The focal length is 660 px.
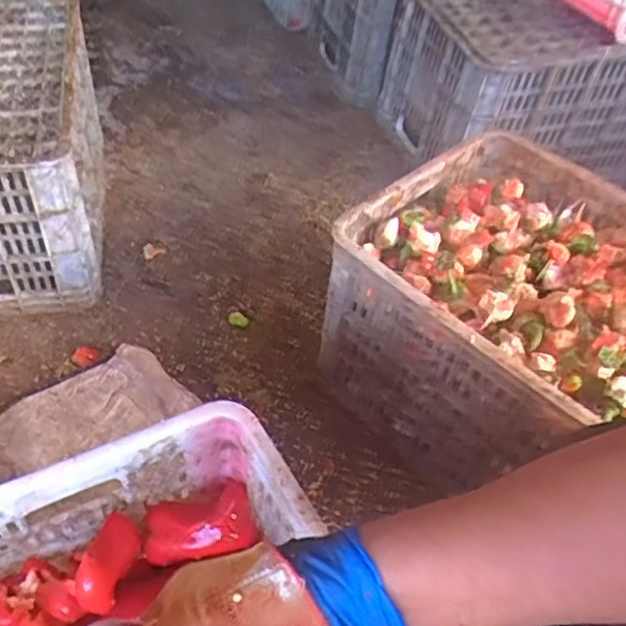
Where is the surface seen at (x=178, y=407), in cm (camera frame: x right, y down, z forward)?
(-19.2, 13.5, 91.4)

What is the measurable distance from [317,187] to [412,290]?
582 millimetres

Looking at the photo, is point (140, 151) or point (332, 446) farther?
point (140, 151)

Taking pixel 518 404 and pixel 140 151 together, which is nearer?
pixel 518 404

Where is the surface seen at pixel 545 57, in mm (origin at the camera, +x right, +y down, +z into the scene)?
(373, -412, 1140)

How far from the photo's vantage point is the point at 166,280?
1096 mm

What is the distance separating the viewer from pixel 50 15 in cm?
107.0

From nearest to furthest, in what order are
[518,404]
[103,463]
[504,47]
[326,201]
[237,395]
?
[103,463] < [518,404] < [237,395] < [504,47] < [326,201]

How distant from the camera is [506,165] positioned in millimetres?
990

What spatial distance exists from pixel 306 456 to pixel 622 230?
1.645ft

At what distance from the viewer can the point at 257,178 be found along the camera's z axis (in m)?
1.282

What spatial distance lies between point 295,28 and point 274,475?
1286mm

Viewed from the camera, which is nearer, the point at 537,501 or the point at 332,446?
the point at 537,501

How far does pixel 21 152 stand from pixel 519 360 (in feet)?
2.187

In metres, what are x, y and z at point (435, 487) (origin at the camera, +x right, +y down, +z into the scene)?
(0.163, 0.236, 0.891)

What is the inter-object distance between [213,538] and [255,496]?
0.059 meters

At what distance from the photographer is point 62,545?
61.9 cm

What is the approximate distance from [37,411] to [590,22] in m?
1.061

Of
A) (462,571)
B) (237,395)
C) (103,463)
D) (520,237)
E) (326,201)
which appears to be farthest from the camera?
(326,201)

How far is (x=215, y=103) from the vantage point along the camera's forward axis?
144.1 centimetres

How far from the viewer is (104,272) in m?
1.084

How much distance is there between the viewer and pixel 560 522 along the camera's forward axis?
0.320 m

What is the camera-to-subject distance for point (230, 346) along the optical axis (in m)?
1.017
